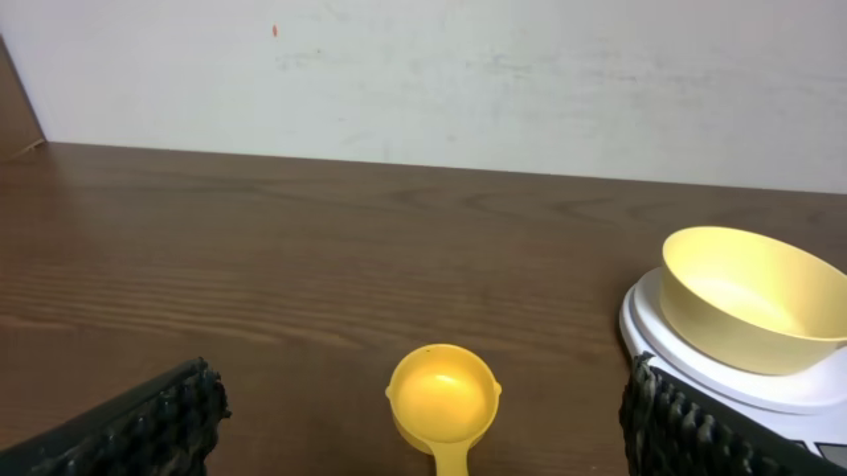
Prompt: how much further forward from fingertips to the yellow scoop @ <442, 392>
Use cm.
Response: 13.3 centimetres

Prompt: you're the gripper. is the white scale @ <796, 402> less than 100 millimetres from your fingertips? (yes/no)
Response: no

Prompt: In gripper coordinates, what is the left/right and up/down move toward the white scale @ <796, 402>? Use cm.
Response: right 22.5 centimetres and down 13.2 centimetres

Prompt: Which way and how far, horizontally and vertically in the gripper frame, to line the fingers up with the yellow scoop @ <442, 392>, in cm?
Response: right 1.0 centimetres and down 13.7 centimetres

